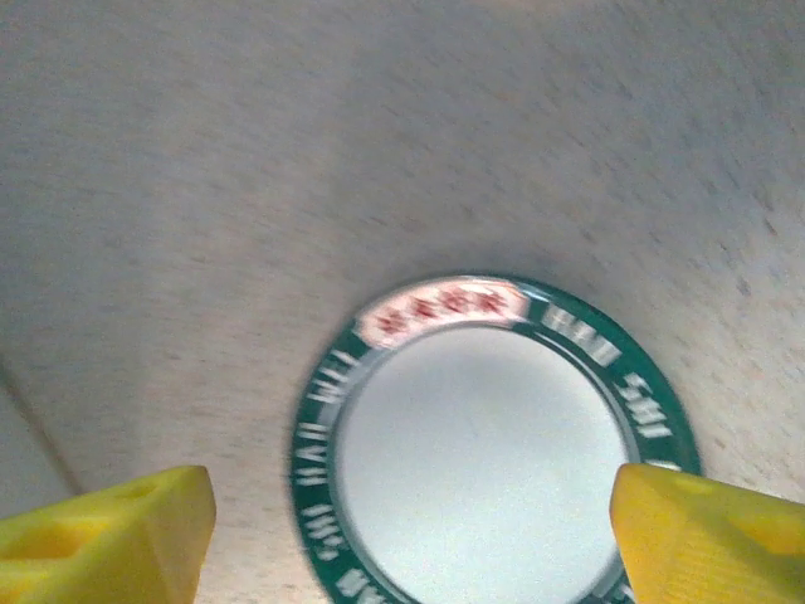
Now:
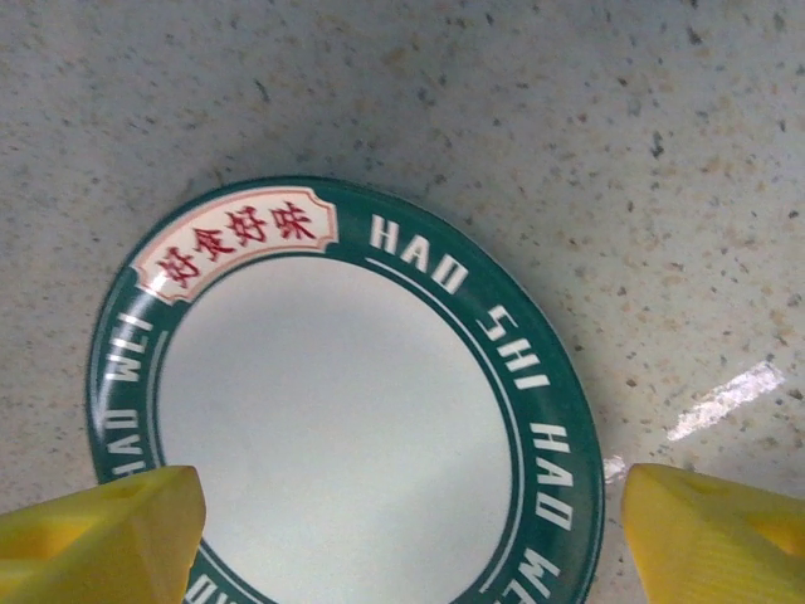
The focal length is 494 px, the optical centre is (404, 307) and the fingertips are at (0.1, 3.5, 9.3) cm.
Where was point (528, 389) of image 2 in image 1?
[653, 437]
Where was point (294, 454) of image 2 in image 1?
[452, 473]
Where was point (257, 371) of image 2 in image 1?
[436, 408]
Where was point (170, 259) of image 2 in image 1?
[387, 317]
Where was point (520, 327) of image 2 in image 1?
[654, 394]
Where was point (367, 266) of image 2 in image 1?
[541, 341]
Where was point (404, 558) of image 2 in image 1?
[527, 567]
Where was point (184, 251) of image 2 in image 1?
[400, 312]
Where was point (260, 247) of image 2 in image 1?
[462, 318]
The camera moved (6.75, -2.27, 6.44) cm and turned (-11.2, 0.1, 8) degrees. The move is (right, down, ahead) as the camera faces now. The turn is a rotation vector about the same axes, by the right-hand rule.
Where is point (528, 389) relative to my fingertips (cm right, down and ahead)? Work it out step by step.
Match in image 1: (653, 437)
Lens distortion: small
Without the rotation = (653, 437) rotated by (11.2, -0.1, -8) degrees = (654, 303)
Disparity in x = 654 - 528 = 126 px
Pixels from centre = 654 - 404 = 250 px
Depth = (focal length × move right - pixels from centre × move ahead) / disparity = (494 × 6.75 - 250 × 6.44) / 126 = (3334.5 - 1610) / 126 = 1724.5 / 126 = 13.7 cm
Right of the camera = (x - centre x) × depth / focal length = (528 - 404) × 13.7 / 494 = 3.4 cm
Down from the camera = (y - centre y) × depth / focal length = (389 - 307) × 13.7 / 494 = 2.3 cm
From the fingertips = (right, down, depth) - fingertips = (3.4, 2.3, 13.7) - (0.1, 3.5, 9.3) = (3.3, -1.2, 4.4) cm
If I closed now, would that point be between the fingertips? no
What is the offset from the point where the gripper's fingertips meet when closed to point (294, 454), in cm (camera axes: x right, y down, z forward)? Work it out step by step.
Match in image 1: (452, 473)
Lens distortion: small
Without the rotation = (452, 473) rotated by (11.2, -0.1, -8) degrees = (464, 363)
Disparity in x = 464 - 294 = 170 px
Pixels from centre = 464 - 404 = 60 px
Depth = (focal length × move right - pixels from centre × move ahead) / disparity = (494 × 6.75 - 60 × 6.44) / 170 = (3334.5 - 386.4) / 170 = 2948.1 / 170 = 17.3 cm
Right of the camera = (x - centre x) × depth / focal length = (294 - 404) × 17.3 / 494 = -3.9 cm
Down from the camera = (y - centre y) × depth / focal length = (454 - 307) × 17.3 / 494 = 5.1 cm
From the fingertips = (right, down, depth) - fingertips = (-3.9, 5.1, 17.3) - (0.1, 3.5, 9.3) = (-4.0, 1.6, 8.0) cm
If I closed now, would that point be between the fingertips? no
